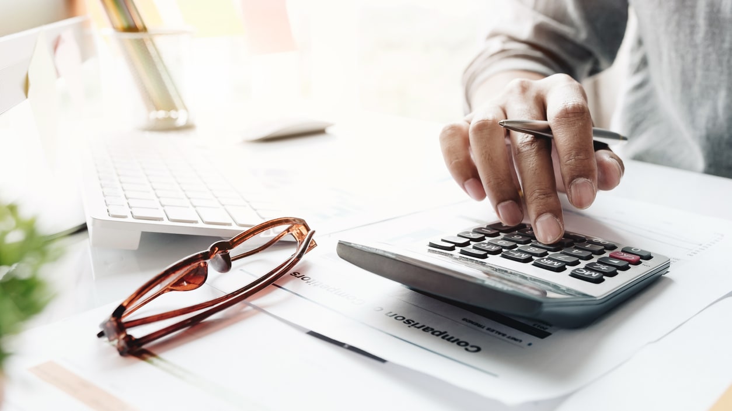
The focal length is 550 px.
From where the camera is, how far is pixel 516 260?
0.33 m

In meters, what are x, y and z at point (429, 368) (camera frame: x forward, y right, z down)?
(0.25, 0.03, 0.07)

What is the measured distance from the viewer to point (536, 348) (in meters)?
0.27

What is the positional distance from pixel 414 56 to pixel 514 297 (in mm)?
2992

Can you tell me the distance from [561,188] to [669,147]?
1.36ft

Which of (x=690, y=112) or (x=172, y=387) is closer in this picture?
(x=172, y=387)

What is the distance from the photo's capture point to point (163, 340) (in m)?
0.29

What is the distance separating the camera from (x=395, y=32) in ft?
9.82

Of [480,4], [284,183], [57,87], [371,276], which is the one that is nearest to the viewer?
[371,276]

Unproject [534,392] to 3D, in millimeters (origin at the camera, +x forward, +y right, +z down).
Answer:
(230, 71, 79)

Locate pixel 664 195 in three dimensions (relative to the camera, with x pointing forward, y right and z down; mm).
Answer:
(563, 308, -11)

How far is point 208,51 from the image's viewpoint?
120 centimetres

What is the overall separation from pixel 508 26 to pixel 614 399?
0.70 m

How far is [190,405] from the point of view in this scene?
23 cm

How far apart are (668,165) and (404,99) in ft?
8.12

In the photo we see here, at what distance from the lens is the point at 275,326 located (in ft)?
0.99

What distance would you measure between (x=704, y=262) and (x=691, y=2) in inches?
20.6

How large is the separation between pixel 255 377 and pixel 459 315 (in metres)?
0.11

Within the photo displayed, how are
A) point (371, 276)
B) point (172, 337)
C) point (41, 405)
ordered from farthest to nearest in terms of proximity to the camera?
point (371, 276), point (172, 337), point (41, 405)

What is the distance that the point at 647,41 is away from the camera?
2.75 feet

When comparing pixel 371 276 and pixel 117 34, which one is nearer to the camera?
pixel 371 276

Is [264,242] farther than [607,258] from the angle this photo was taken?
Yes

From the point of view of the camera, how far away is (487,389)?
232 mm
